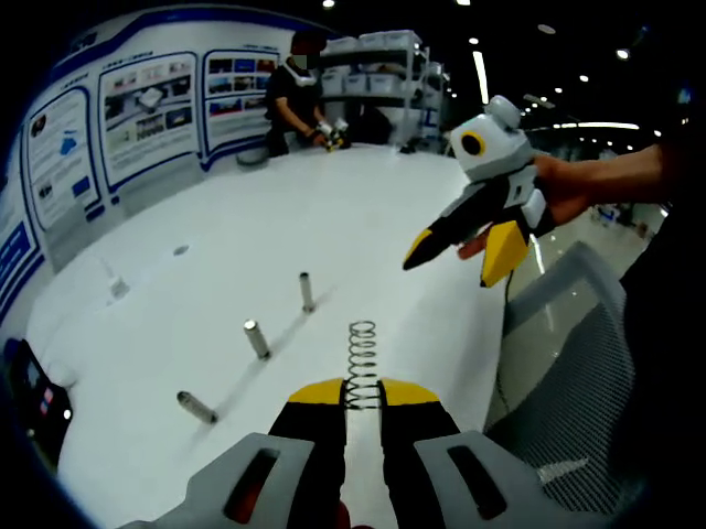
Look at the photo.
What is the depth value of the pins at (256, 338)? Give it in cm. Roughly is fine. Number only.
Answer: 21
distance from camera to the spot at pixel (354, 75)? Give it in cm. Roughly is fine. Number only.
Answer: 189
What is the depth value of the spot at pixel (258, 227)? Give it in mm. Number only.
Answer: 474
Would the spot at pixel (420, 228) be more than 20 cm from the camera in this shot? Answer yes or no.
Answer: Yes.
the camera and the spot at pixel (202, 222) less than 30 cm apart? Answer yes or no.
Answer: No.
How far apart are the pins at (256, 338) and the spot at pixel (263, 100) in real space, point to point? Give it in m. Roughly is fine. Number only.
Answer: 2.68
